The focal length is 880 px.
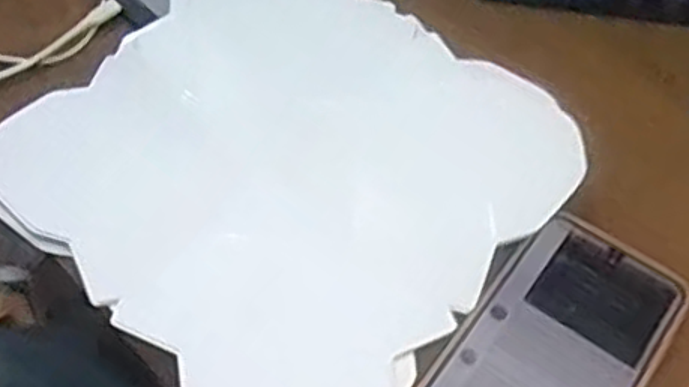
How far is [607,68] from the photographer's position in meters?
0.581

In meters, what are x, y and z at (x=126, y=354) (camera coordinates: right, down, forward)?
(-0.123, 0.091, 0.488)

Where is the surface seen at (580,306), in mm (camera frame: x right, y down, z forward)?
(115, 56, 470)

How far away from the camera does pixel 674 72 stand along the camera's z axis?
0.581 metres

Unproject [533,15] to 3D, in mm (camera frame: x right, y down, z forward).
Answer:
(121, -118, 599)

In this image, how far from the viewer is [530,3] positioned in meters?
0.601

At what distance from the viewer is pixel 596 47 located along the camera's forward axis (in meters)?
0.590

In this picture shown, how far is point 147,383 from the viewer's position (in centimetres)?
49.2

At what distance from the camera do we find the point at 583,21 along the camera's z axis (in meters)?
0.600

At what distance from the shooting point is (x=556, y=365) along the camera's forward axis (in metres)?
0.450

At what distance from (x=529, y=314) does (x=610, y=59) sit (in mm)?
206

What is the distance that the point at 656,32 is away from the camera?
1.962ft

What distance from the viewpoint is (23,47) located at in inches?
21.52
